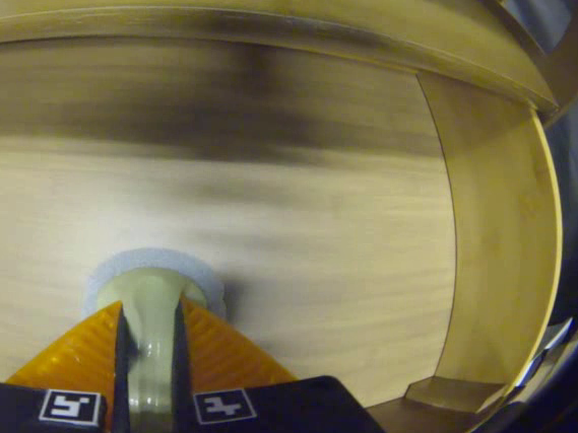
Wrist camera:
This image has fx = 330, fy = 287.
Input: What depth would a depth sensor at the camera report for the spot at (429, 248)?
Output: 23.7 cm
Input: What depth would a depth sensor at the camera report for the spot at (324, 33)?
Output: 10.5 cm
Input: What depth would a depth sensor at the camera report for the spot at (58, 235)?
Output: 15.5 cm
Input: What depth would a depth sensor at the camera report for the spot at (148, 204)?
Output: 17.8 cm
